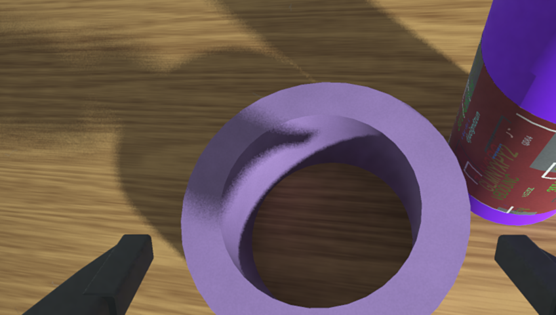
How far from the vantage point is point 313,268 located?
0.198 m

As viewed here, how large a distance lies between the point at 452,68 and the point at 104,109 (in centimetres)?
20.5

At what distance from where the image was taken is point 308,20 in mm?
263

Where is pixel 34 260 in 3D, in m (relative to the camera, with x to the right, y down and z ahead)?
(-0.132, 0.056, 0.231)

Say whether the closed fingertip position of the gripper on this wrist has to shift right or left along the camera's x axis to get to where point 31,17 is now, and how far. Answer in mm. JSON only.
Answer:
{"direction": "left", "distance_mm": 197}

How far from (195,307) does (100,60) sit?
0.179 m

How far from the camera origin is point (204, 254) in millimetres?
161

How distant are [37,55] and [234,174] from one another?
210 mm

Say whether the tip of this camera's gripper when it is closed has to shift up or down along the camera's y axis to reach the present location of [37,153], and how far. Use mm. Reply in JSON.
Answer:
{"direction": "up", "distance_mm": 26}

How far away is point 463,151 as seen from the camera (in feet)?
0.546

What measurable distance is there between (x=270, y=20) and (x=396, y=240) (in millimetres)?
156

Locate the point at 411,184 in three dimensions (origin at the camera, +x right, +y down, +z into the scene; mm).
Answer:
(53, 11, 170)

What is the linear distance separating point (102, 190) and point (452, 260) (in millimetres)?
186

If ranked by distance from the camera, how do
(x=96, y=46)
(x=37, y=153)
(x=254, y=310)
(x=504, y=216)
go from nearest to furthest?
(x=254, y=310), (x=504, y=216), (x=37, y=153), (x=96, y=46)

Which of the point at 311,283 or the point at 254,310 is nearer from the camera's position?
the point at 254,310

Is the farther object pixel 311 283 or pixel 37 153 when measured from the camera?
pixel 37 153

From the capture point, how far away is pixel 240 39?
10.54 inches

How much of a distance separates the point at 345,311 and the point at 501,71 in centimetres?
8.8

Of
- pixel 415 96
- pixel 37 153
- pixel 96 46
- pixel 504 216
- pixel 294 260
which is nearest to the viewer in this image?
pixel 504 216

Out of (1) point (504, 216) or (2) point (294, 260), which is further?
(2) point (294, 260)

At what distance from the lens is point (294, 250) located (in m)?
0.203

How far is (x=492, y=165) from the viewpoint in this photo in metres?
0.151

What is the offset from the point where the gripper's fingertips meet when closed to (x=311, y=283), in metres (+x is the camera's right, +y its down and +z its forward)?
(0.003, 0.034, 0.082)

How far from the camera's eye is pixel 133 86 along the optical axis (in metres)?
0.270

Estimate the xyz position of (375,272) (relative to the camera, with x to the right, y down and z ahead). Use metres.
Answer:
(0.044, 0.052, 0.191)

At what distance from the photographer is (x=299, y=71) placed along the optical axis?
24.7 cm

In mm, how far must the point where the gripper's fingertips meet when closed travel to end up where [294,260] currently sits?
92
